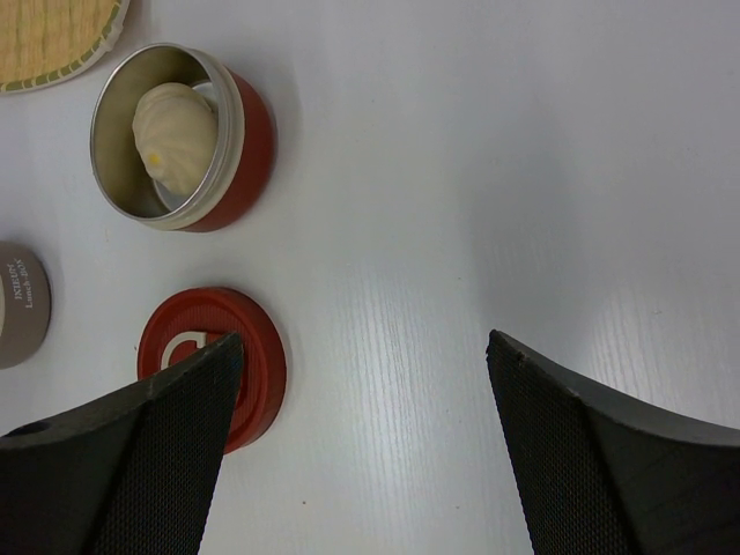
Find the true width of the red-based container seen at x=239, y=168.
0.12 m
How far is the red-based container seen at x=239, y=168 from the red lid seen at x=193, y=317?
0.11 m
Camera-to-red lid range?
0.32 m
